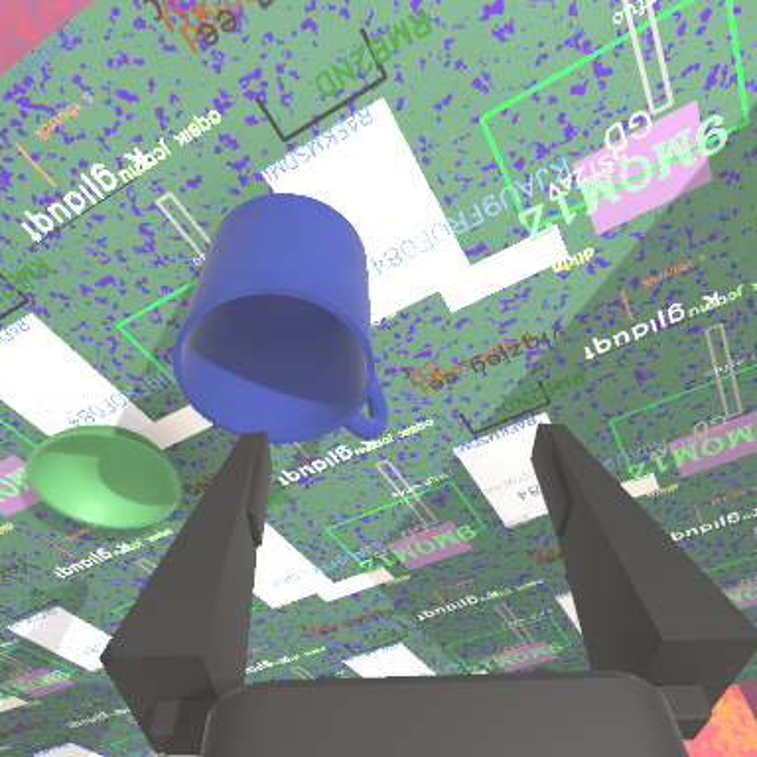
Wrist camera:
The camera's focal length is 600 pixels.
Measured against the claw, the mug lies left.
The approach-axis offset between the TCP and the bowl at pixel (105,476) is 15 cm.
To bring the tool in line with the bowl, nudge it left.
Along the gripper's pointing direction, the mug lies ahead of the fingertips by 14 cm.
